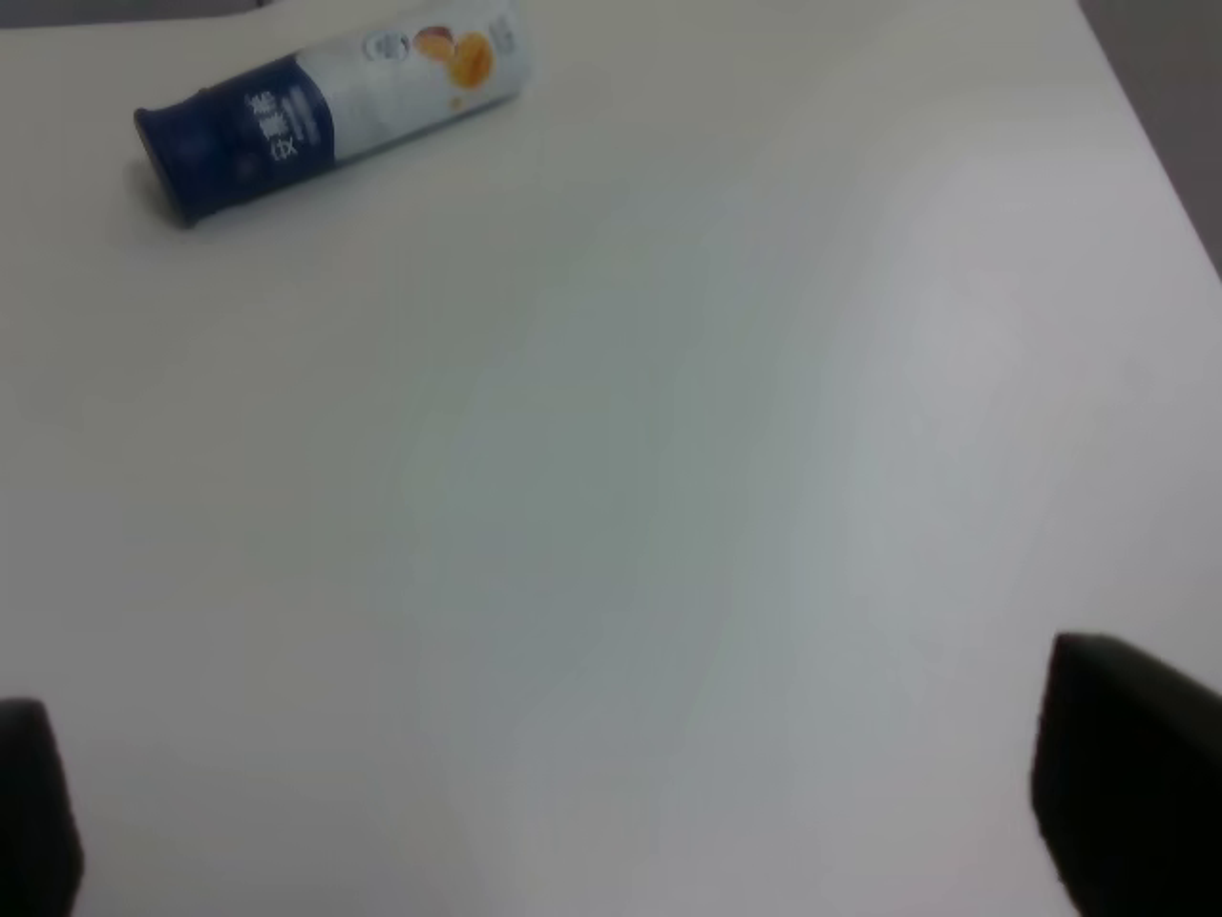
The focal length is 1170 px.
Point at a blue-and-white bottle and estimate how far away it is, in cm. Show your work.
Location: (325, 104)
Opposite edges: (156, 171), (525, 35)
Apparent span = √((525 - 156)² + (171 - 35)²) = 393 px
Actual span ≈ 17.2 cm
Distance from the camera = focal length · actual span / apparent span = 1170 · 17.2 / 393 = 51.2 cm
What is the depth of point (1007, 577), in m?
0.424
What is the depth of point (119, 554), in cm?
42.4
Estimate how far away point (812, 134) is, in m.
0.555
